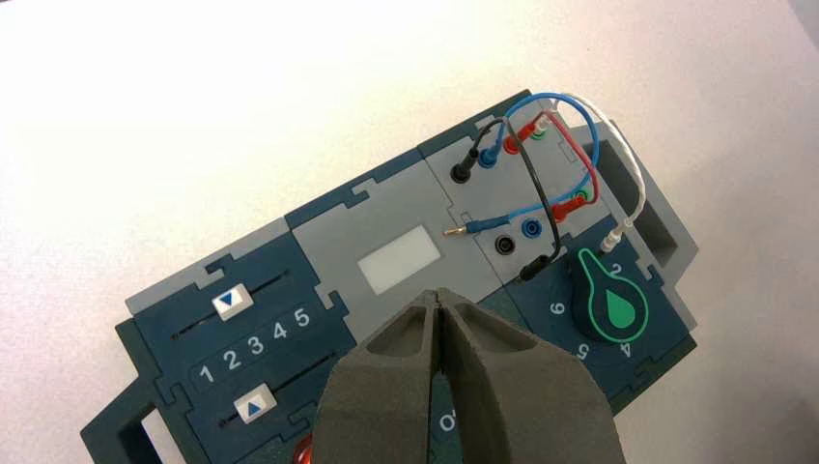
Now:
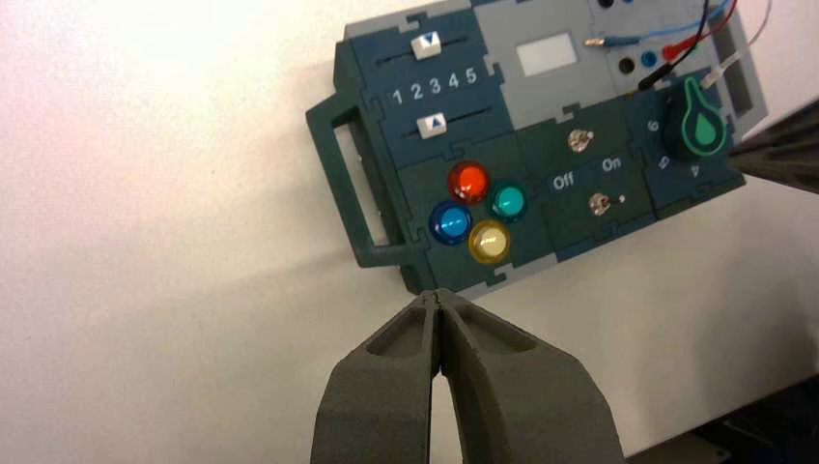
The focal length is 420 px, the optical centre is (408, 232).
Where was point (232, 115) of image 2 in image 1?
[47, 395]
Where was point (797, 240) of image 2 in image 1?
[792, 350]
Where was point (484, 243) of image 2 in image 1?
out of view
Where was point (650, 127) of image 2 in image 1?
[554, 310]
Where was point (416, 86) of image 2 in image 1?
[230, 353]
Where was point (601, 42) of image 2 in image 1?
[462, 229]
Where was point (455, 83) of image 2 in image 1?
[282, 334]
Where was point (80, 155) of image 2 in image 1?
out of view
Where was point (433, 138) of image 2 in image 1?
[259, 419]
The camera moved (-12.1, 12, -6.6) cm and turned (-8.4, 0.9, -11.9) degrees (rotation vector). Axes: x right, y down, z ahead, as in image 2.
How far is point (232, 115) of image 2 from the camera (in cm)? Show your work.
Same point in image 1: (47, 395)
Lens distortion: small
Without the rotation = (47, 395) rotated by (8.4, -0.9, 11.9) degrees = (28, 254)
Shift in x = 28 - 232 = -204 px
Pixels from centre = 28 - 408 = -380 px
Depth = (focal length * move right - pixels from centre * move ahead) / shift = (420 * (-12.1) - (-380) * (-6.6)) / (-204) = (-5082 - 2508) / (-204) = -7590 / (-204) = 37.2 cm
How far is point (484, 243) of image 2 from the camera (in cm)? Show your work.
Same point in image 1: out of view, so can't triangulate
Estimated depth: about 31.1 cm
